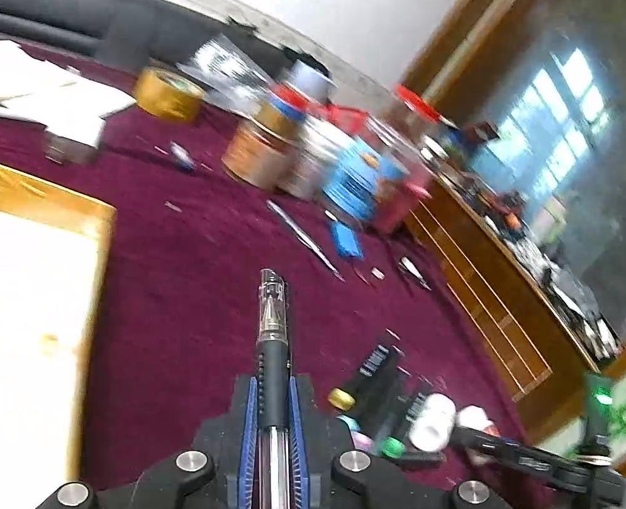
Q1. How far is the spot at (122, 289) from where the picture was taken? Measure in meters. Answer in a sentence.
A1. In this image, the depth of the spot at (122, 289) is roughly 0.255 m.

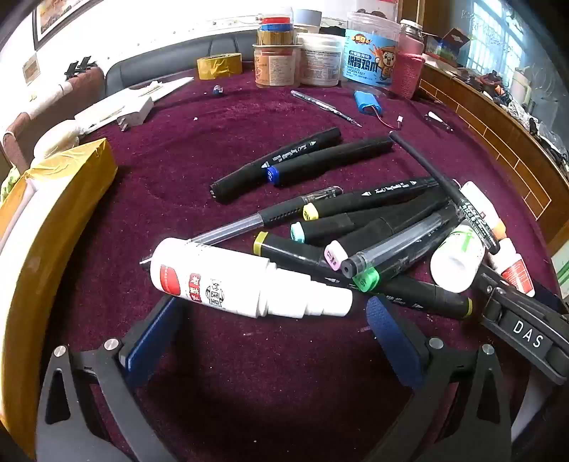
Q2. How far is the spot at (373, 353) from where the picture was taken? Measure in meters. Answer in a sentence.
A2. In this image, the depth of the spot at (373, 353) is roughly 0.096 m.

